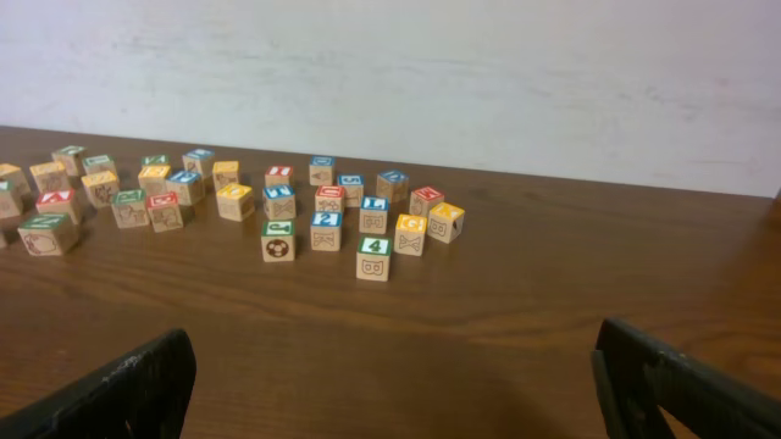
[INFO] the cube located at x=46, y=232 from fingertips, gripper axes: 12.4 inches left, 3.6 inches down and 9.8 inches forward
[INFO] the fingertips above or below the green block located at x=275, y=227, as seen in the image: Below
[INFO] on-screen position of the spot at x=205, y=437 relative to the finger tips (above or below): Below
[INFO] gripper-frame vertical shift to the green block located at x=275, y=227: 3.9 inches down
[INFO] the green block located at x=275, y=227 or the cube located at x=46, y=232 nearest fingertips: The green block
